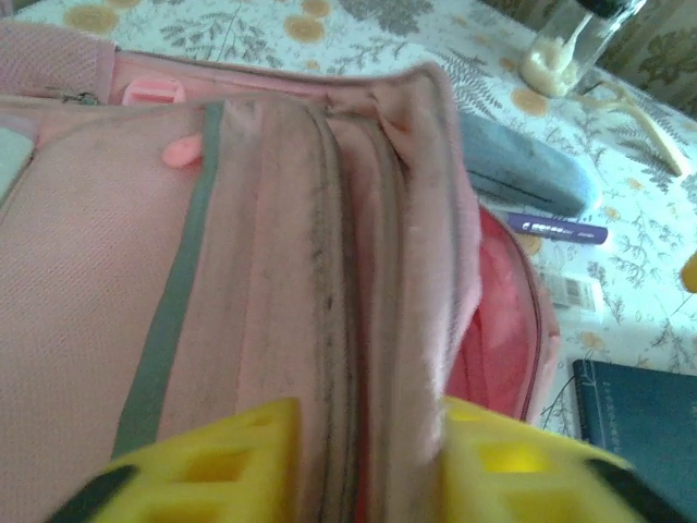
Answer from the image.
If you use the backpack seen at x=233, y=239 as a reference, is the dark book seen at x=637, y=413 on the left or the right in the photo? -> Right
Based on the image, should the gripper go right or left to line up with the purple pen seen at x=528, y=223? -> Right
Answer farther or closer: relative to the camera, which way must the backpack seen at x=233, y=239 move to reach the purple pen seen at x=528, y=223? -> Farther
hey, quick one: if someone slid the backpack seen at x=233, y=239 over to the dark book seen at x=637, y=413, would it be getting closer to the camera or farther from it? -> Farther
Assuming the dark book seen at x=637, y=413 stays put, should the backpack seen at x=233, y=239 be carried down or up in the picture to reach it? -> Down
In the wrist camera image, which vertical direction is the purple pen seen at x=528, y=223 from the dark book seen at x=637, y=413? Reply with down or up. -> Up
